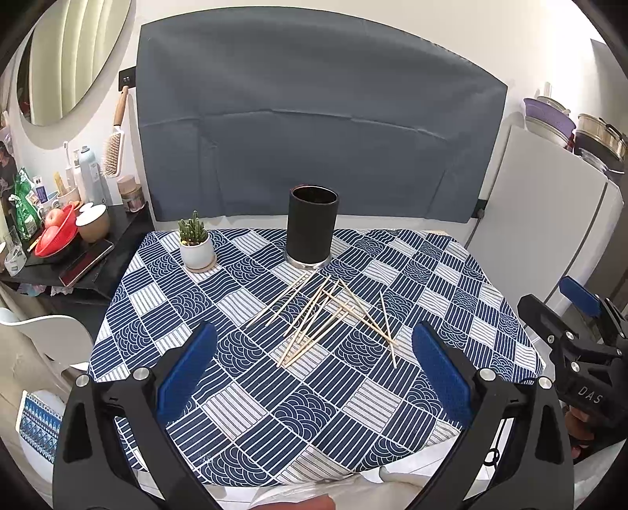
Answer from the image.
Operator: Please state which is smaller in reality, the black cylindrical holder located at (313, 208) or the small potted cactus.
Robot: the small potted cactus
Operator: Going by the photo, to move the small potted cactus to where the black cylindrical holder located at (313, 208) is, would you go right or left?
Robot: right
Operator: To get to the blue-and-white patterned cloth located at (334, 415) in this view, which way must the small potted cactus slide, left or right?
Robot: right
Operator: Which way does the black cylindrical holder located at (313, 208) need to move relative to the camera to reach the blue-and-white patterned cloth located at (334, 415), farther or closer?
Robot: closer
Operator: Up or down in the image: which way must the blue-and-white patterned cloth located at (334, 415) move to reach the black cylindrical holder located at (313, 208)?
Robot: up
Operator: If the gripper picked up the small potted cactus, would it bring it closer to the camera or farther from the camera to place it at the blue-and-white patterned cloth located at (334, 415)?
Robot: closer
